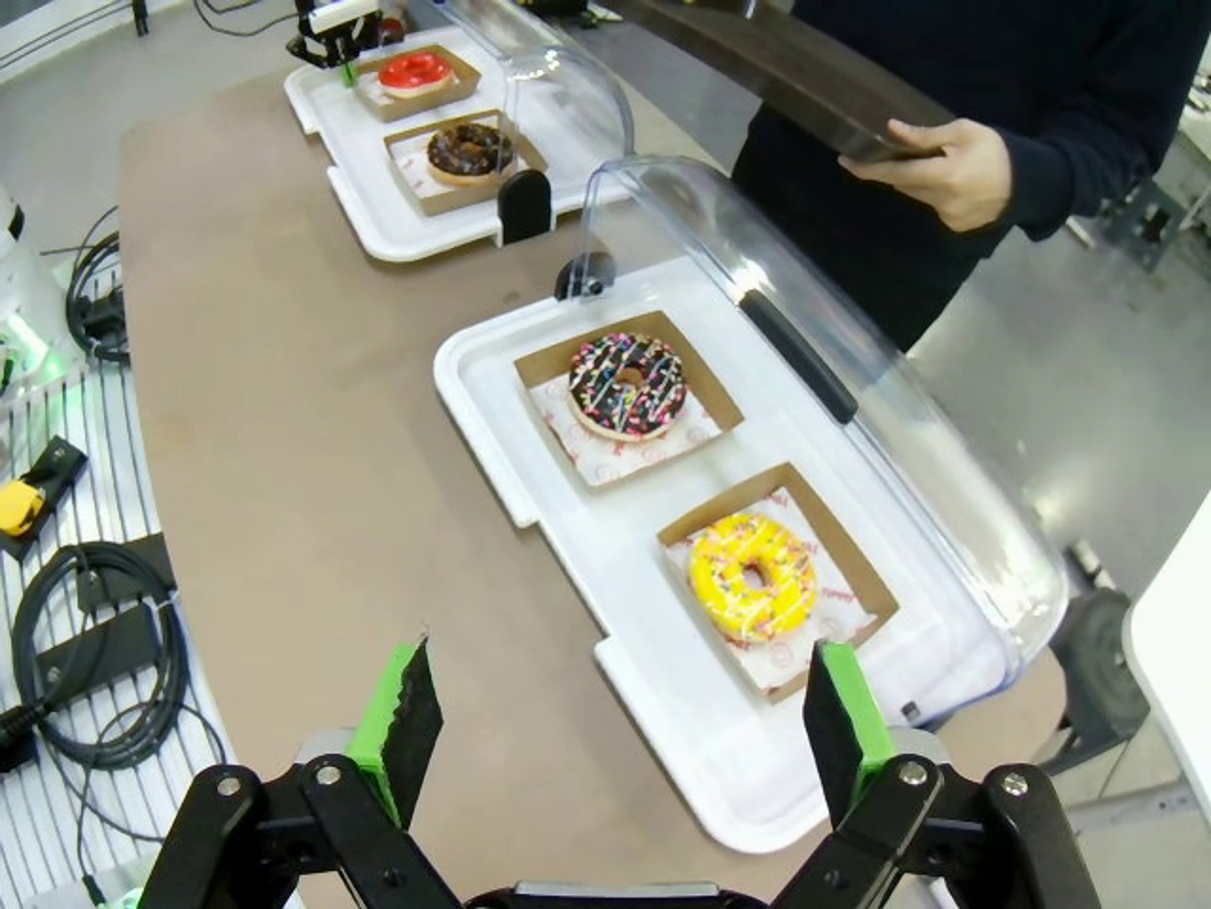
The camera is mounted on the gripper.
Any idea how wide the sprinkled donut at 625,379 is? around 3.5 in
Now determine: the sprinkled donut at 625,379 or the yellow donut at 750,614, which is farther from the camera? the sprinkled donut
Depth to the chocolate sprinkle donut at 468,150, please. around 26.3 in
